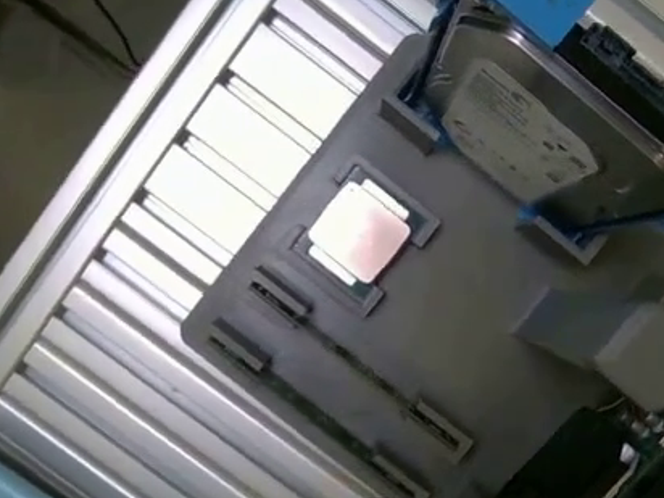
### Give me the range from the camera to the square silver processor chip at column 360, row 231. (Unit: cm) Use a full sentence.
Relative to the camera, the square silver processor chip at column 360, row 231 sits at a depth of 32.6 centimeters.

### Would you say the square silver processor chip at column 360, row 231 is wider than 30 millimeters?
Yes.

